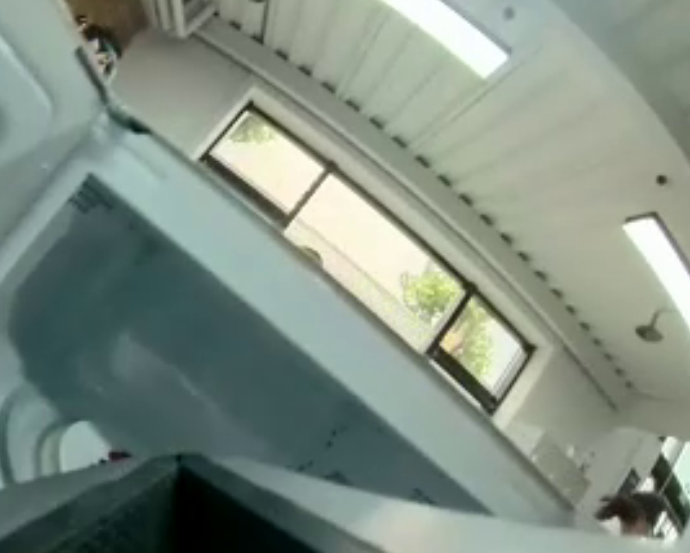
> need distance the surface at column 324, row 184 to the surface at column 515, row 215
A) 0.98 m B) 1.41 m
B
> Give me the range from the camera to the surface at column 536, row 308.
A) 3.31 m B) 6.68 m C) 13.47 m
A
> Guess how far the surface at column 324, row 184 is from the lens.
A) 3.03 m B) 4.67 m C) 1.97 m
A
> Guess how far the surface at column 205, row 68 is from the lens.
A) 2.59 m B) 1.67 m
A
